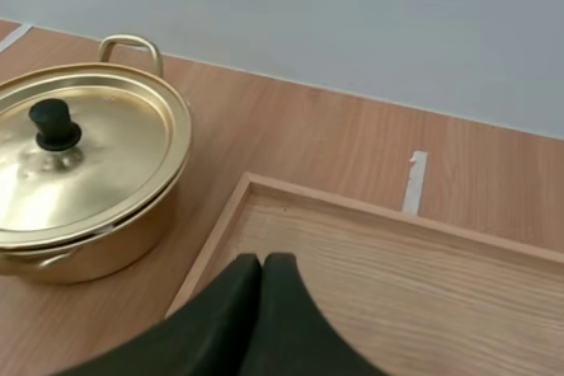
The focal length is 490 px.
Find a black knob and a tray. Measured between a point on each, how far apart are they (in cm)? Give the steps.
Black knob: at (59, 134), depth: about 30.9 cm
Tray: at (485, 322), depth: about 31.8 cm
Offset across the image: about 29.9 cm
Depth offset = 31.8 - 30.9 = 0.9 cm
Distance = sqrt(offset across the image^2 + depth offset^2) = sqrt(29.9^2 + 0.9^2) = 29.9 cm
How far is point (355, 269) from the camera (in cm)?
34.1
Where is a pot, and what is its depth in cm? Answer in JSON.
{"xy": [45, 182], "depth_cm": 29.8}
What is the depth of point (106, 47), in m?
0.387
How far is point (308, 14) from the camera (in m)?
0.444
